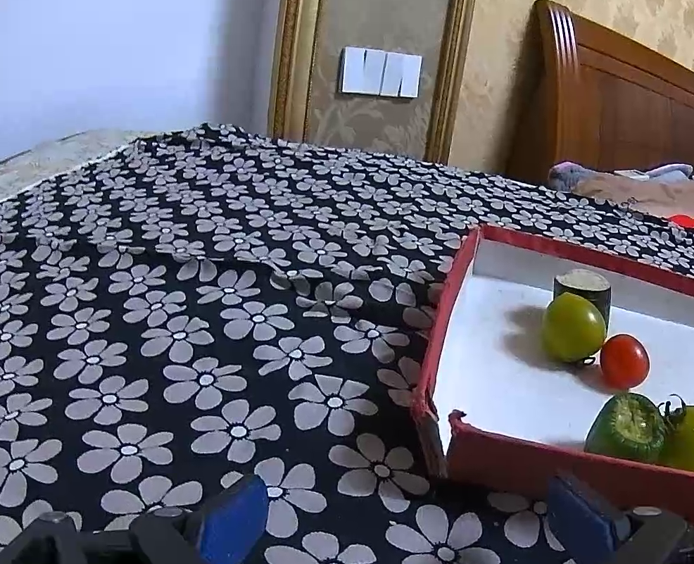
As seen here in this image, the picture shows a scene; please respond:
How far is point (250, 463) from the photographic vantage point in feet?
0.60

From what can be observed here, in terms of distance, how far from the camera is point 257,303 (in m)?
0.29

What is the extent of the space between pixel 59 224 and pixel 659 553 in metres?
0.43

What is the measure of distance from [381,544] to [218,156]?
0.49 meters

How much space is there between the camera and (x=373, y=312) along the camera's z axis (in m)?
0.28

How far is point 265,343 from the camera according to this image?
0.834 feet

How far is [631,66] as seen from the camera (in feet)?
4.14

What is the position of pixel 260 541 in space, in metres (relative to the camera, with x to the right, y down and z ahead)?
(-0.028, 0.078, 0.146)

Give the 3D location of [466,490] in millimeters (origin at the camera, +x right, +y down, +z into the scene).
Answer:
(43, 76, 178)

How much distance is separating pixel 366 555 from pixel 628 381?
0.17 metres

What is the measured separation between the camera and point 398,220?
440mm

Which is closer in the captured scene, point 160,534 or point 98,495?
point 160,534

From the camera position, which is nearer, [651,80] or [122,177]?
[122,177]

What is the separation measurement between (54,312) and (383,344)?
0.601 ft

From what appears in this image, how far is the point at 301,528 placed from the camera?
0.511 feet

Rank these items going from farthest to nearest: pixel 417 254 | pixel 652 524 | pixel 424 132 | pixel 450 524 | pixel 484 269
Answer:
pixel 424 132
pixel 417 254
pixel 484 269
pixel 450 524
pixel 652 524

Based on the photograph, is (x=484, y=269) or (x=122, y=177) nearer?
(x=484, y=269)

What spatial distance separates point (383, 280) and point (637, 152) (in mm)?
1357

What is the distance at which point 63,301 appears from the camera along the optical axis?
275 millimetres

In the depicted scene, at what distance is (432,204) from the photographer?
0.49 metres

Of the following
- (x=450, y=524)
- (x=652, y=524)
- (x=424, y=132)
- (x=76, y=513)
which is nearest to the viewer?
(x=652, y=524)

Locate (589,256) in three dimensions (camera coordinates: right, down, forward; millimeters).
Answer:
(155, -20, 316)

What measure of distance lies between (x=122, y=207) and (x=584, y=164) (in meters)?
1.12
